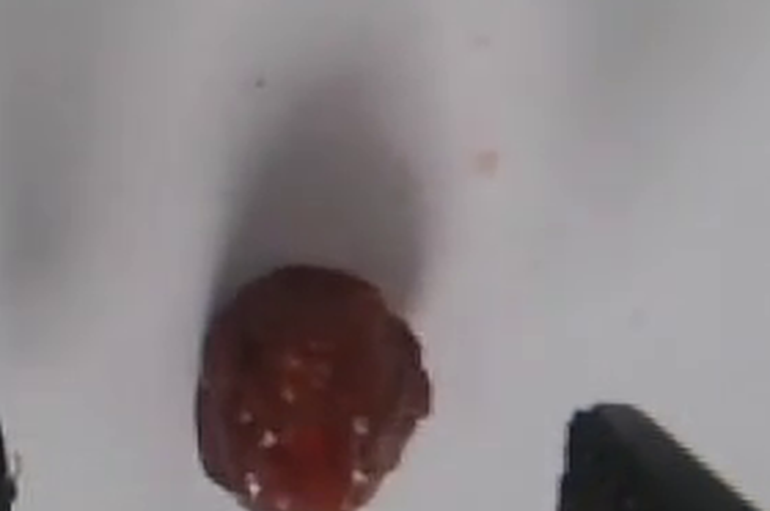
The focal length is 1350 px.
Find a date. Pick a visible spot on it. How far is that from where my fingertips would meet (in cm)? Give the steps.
Where the fingertips would meet: pixel (293, 509), depth ≈ 12.0 cm
Date: pixel (309, 391), depth ≈ 12.3 cm
Ahead = object depth − fingertip depth = 12.3 − 12.0 = 0.3 cm
Right of the fingertips ≈ 0.1 cm
Down from the fingertips ≈ -1.0 cm
Distance = √(ahead² + right² + down²) = √(0.3² + 0.1² + (-1.0)²) = 1.0 cm
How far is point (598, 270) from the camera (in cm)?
14.6
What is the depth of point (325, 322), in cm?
12.7
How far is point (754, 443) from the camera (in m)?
0.151
